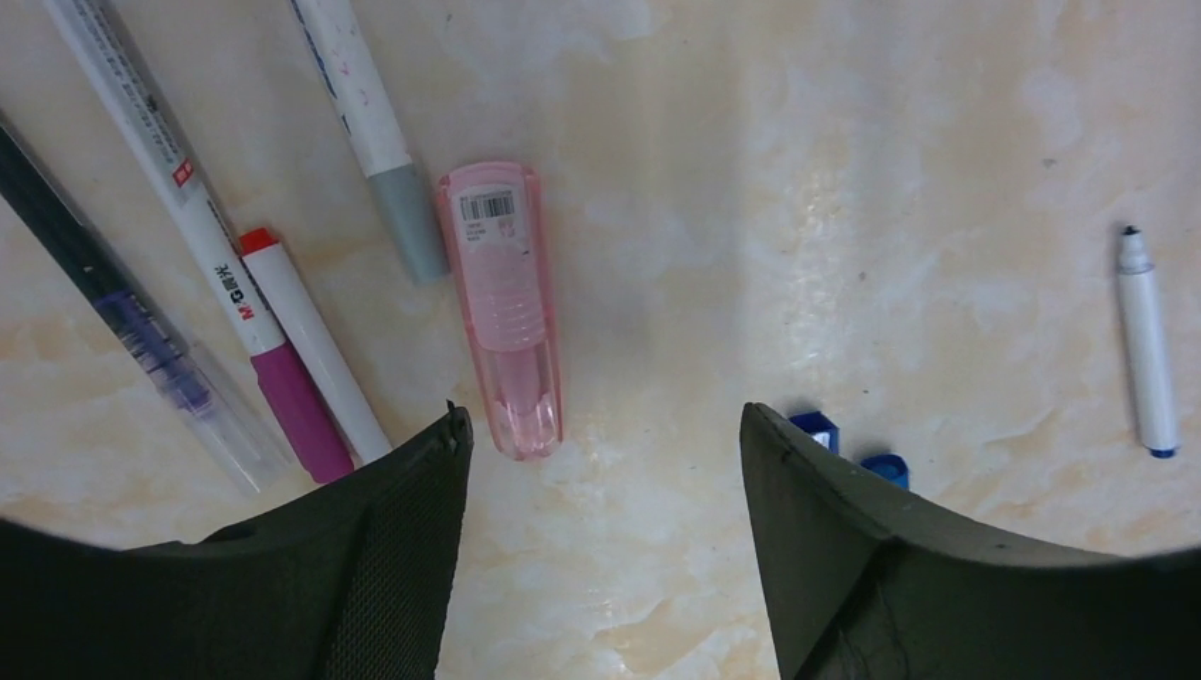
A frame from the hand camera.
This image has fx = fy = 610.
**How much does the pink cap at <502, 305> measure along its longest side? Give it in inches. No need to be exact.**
3 inches or so.

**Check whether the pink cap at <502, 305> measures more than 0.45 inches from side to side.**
yes

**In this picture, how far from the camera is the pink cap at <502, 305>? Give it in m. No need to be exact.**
Maybe 0.16 meters.

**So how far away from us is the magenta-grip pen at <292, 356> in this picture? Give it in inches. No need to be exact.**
It's about 7 inches away.

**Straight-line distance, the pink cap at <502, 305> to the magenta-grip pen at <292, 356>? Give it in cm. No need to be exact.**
My estimate is 6 centimeters.

